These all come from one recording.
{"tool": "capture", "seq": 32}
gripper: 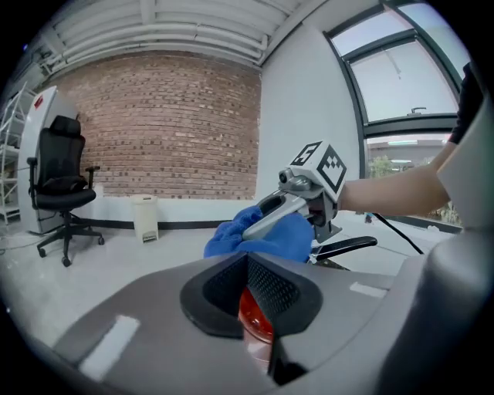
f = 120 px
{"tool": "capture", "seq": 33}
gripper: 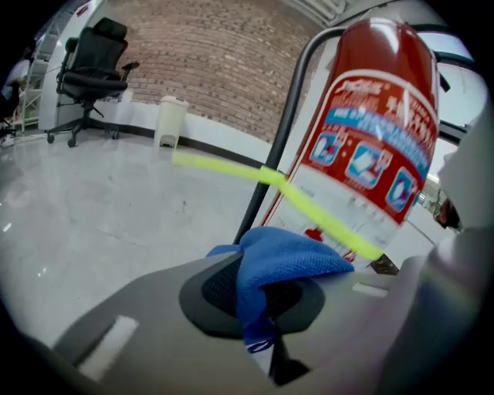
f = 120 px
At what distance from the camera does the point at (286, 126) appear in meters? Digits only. 0.104
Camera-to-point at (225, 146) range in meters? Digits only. 1.223
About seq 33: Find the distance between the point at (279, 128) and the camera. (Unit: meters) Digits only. 0.108
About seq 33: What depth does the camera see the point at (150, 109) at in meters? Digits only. 0.855
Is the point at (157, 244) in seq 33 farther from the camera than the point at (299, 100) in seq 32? no
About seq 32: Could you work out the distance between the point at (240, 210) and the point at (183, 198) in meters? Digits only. 0.705
